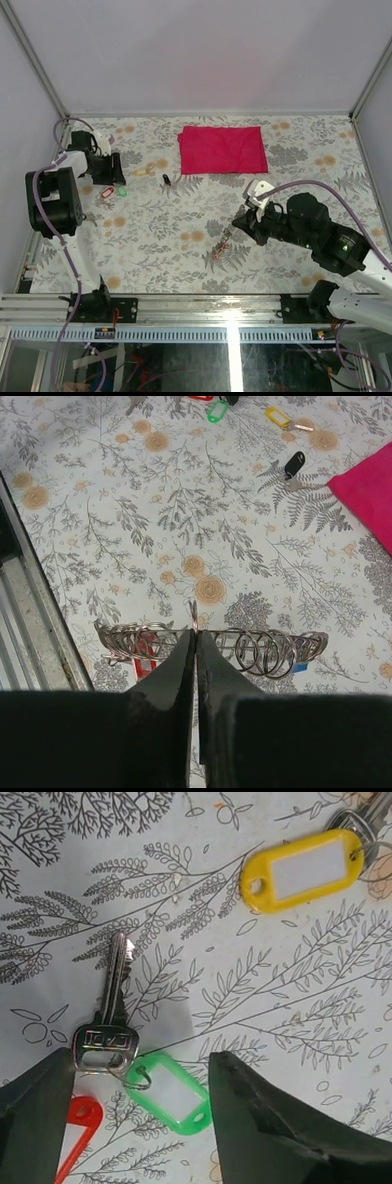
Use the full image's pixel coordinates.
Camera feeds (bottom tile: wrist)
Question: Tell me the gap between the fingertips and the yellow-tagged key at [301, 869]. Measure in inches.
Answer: 4 inches.

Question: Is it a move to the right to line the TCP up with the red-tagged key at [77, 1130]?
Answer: No.

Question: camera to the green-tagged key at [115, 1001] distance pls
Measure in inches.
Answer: 6 inches.

